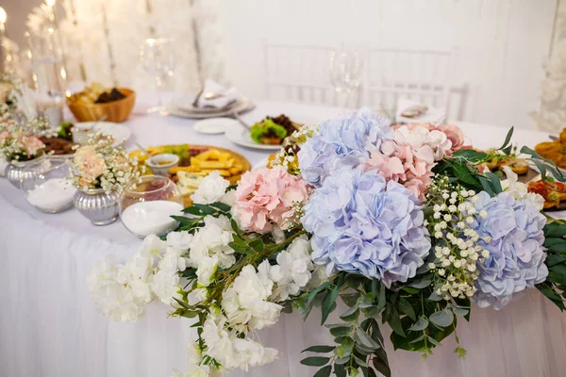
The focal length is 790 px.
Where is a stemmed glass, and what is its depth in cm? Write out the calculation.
Location: (158, 65)
Opposite edges: (156, 38), (161, 114)
Apparent span = √((161 − 156)² + (114 − 38)²) = 76 px
Actual span ≈ 23.2 cm
Distance from the camera = focal length × actual span / apparent span = 790 × 23.2 / 76 = 241.2 cm
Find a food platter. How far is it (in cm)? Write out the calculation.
Location: (198, 164)
Opposite edges: (130, 155), (250, 168)
Apparent span = √((250 − 130)² + (168 − 155)²) = 121 px
Actual span ≈ 29.0 cm
Distance from the camera = focal length × actual span / apparent span = 790 × 29.0 / 121 = 189.3 cm
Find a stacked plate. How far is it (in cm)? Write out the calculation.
Location: (208, 112)
Opposite edges: (169, 109), (255, 106)
Apparent span = √((255 − 169)² + (109 − 106)²) = 86 px
Actual span ≈ 26.9 cm
Distance from the camera = focal length × actual span / apparent span = 790 × 26.9 / 86 = 247.1 cm
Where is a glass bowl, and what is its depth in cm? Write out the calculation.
Location: (150, 205)
Opposite edges: (124, 224), (176, 187)
Apparent span = √((176 − 124)² + (224 − 187)²) = 64 px
Actual span ≈ 13.4 cm
Distance from the camera = focal length × actual span / apparent span = 790 × 13.4 / 64 = 165.4 cm
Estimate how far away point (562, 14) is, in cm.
298.4
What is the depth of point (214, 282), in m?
1.31
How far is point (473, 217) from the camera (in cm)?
131.0
